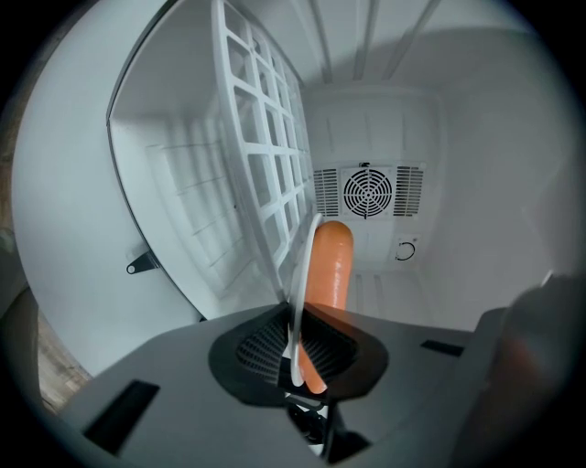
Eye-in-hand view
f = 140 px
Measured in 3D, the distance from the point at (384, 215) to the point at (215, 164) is 0.308 m.
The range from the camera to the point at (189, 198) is 0.171 m.
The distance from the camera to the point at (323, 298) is 0.121 m.
